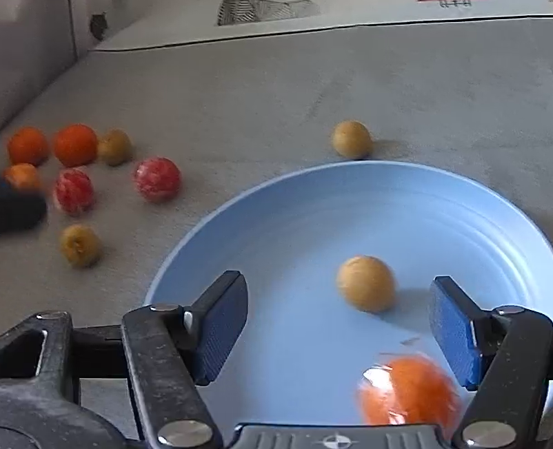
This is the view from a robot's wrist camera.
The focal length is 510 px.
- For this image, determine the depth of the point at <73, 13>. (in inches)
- 20.4 inches
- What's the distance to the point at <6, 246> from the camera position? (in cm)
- 35.0 centimetres
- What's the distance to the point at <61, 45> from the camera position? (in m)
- 0.518 metres
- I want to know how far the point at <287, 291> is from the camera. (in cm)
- 26.8 centimetres
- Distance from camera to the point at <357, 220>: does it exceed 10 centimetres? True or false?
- true
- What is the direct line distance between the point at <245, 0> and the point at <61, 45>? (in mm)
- 221 millimetres
